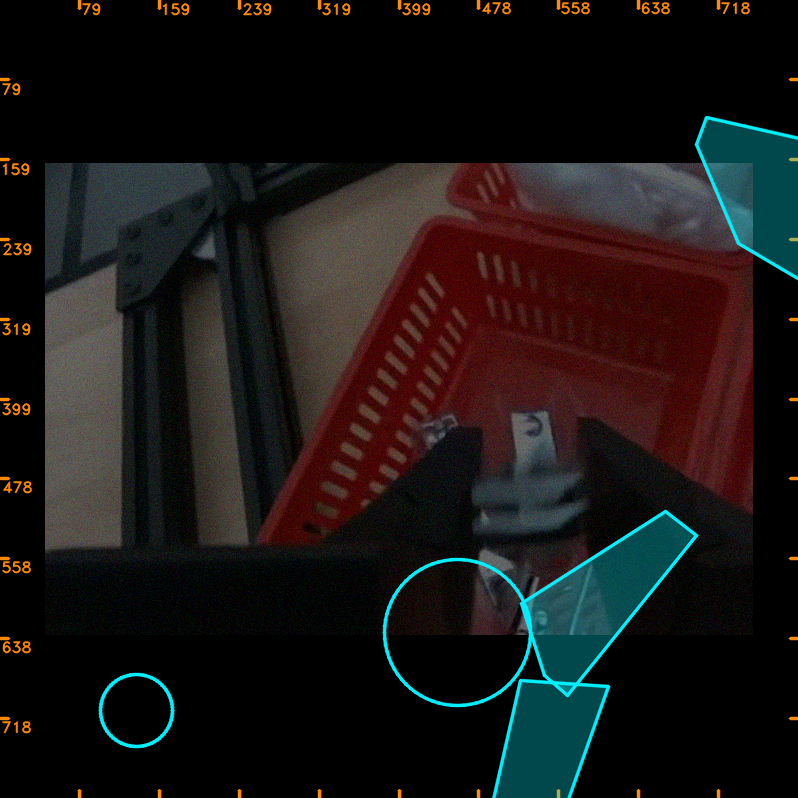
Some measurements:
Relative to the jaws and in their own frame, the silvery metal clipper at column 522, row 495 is 0.1 in to the left, 0.0 in down and 0.7 in back.
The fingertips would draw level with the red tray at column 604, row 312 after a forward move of 3.7 in.
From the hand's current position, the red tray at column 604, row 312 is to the right.
